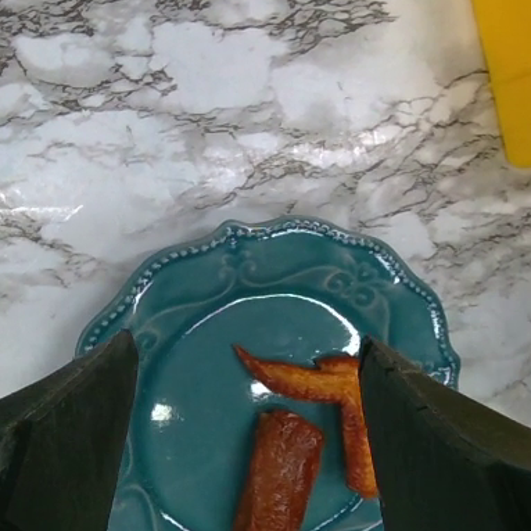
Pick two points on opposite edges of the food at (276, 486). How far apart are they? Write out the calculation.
Physical span ~ 3.3 cm
Edge pixels: (246, 480), (310, 494)
Apparent span = sqrt((310 - 246)**2 + (494 - 480)**2) = 66 px
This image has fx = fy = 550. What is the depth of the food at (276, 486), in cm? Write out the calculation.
Depth = focal length * physical span / apparent span = 550 * 3.3 / 66 = 27.5 cm
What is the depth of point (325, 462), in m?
0.28
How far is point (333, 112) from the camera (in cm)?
27.8
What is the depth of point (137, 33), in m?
0.24
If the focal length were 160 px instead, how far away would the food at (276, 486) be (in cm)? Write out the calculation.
Depth = focal length * physical span / apparent span = 160 * 3.3 / 66 = 8.0 cm
